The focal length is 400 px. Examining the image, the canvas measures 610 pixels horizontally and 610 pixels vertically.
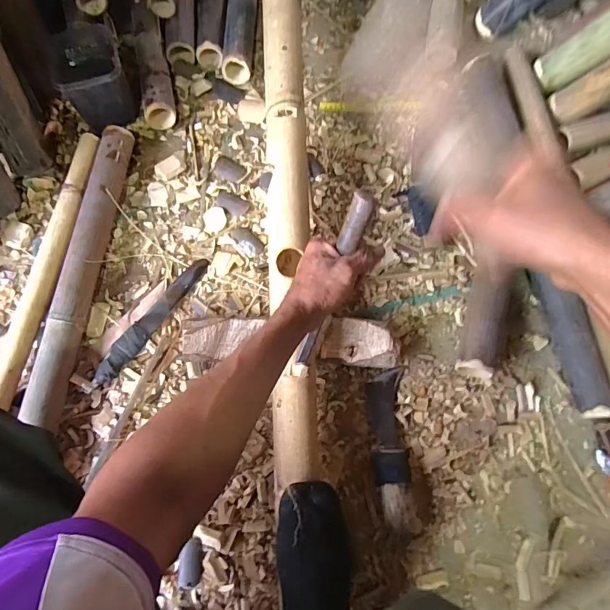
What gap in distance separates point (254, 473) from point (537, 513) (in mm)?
424

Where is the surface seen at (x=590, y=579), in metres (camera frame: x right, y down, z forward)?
(0.394, 0.387, 0.603)

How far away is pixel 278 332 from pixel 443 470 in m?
0.403

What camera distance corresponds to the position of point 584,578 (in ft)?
1.978

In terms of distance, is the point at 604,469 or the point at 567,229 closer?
the point at 567,229

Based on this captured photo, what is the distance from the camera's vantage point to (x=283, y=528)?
48.1 centimetres

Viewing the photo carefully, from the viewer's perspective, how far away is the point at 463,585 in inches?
23.28

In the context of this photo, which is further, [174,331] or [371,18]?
[371,18]

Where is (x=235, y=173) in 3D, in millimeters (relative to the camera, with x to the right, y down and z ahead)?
(-131, -240, 737)

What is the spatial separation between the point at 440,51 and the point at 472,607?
3.058 feet

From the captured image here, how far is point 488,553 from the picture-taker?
60.9cm

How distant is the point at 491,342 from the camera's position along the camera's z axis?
0.645 metres

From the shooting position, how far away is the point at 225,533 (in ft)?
1.872

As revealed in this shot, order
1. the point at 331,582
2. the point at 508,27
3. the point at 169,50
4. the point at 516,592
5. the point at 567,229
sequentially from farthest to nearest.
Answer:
1. the point at 508,27
2. the point at 169,50
3. the point at 516,592
4. the point at 331,582
5. the point at 567,229

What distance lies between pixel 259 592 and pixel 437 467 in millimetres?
317

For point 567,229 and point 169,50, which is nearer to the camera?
point 567,229

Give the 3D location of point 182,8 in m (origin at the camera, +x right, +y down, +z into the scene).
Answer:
(-0.235, -0.554, 0.752)

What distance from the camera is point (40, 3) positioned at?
65.0 centimetres

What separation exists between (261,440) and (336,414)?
12.4cm

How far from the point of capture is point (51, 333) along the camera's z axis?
0.570 metres

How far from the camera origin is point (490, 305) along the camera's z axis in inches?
25.96

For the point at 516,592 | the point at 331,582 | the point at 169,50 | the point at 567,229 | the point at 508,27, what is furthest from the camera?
the point at 508,27

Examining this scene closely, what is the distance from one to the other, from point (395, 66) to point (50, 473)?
2.946 ft
